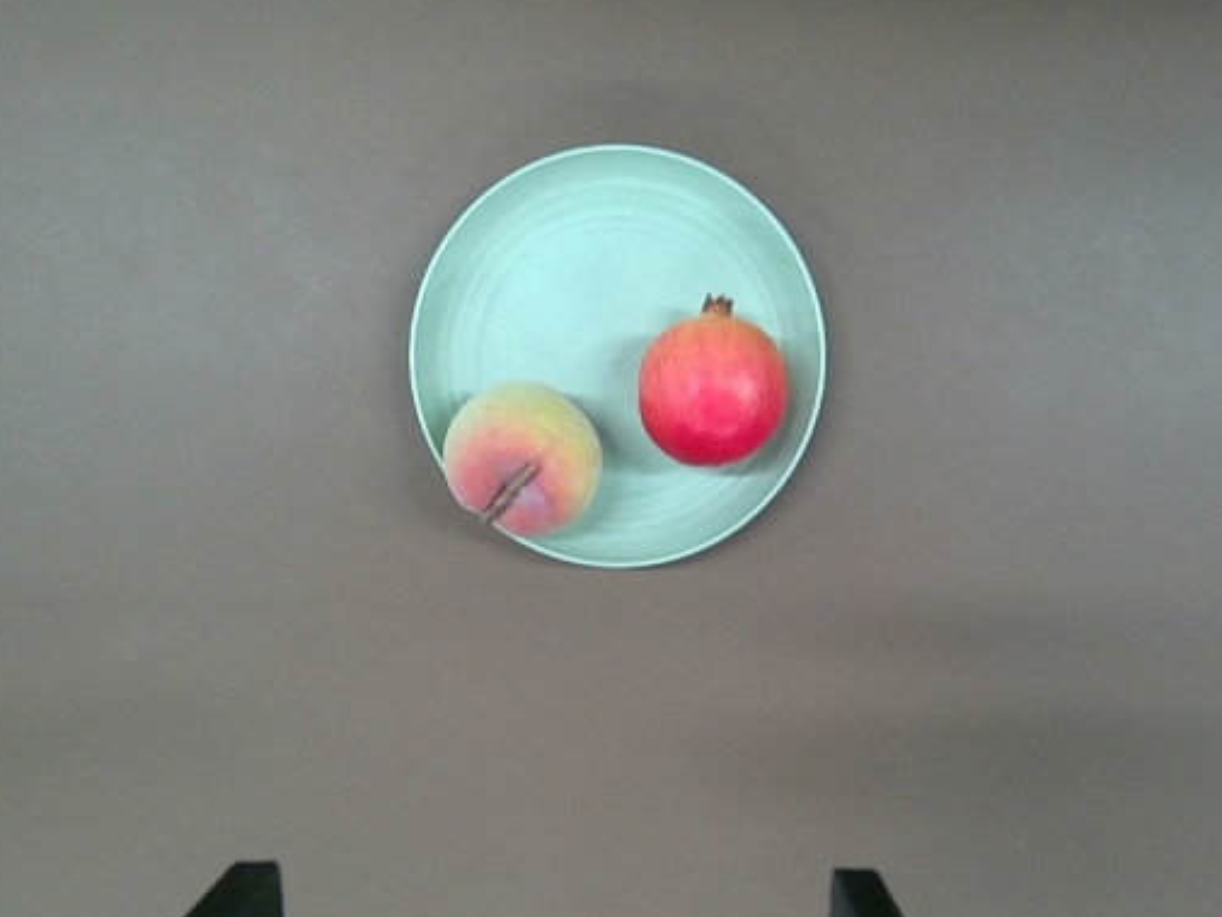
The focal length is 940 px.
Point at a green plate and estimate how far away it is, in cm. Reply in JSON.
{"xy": [603, 243], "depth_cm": 51.7}
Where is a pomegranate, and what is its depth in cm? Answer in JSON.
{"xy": [715, 373], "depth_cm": 45.4}
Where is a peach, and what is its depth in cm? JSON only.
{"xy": [521, 448], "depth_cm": 46.6}
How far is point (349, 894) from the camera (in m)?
0.579
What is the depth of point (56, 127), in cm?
51.2
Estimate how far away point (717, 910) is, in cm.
57.9
